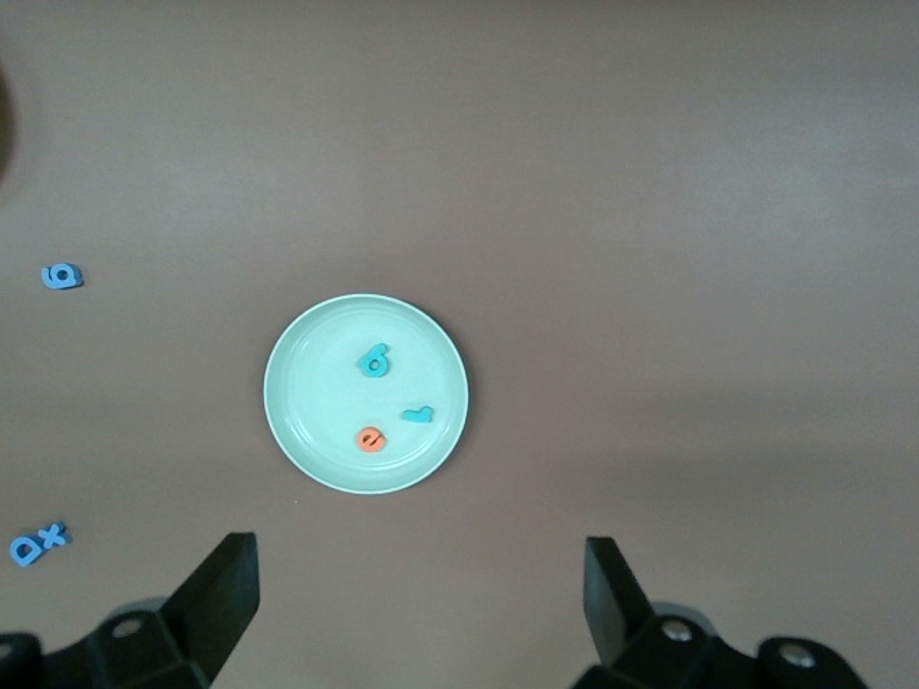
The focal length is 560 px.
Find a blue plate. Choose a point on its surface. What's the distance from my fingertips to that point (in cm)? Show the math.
Where the fingertips would meet: at (426, 548), depth ≈ 16.4 cm
Blue plate: at (336, 386), depth ≈ 55.6 cm
Forward = object depth - fingertip depth = 55.6 - 16.4 = 39.2 cm
Right of the fingertips ≈ -11.6 cm
Down from the fingertips ≈ -2.0 cm
Total distance = sqrt(forward^2 + right^2 + down^2) = sqrt(39.2^2 + (-11.6)^2 + (-2.0)^2) = 40.9 cm
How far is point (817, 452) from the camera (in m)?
0.56
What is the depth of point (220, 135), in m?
0.53
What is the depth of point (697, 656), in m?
0.10
